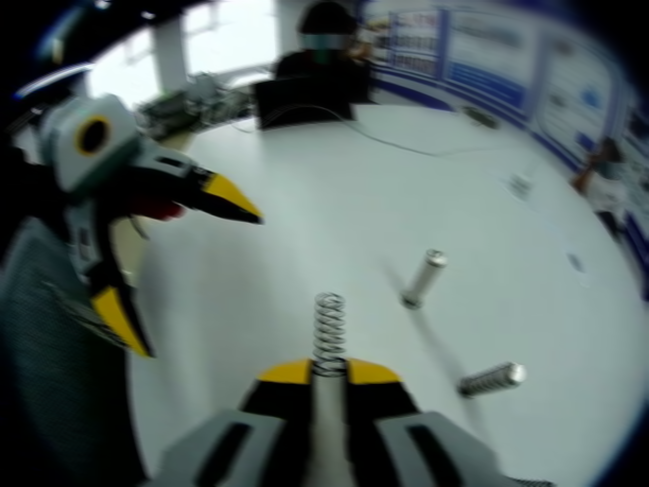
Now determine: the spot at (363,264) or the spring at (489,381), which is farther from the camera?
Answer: spot at (363,264)
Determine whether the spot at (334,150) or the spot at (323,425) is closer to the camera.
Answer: spot at (323,425)
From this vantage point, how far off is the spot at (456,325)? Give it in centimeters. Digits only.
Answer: 15.0
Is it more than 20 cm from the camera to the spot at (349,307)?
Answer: No
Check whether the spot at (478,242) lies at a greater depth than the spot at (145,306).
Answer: Yes
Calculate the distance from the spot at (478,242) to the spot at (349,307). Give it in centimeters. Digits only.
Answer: 17.0
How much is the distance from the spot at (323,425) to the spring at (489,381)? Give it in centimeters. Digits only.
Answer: 10.7
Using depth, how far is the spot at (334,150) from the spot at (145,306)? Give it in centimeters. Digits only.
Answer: 34.6
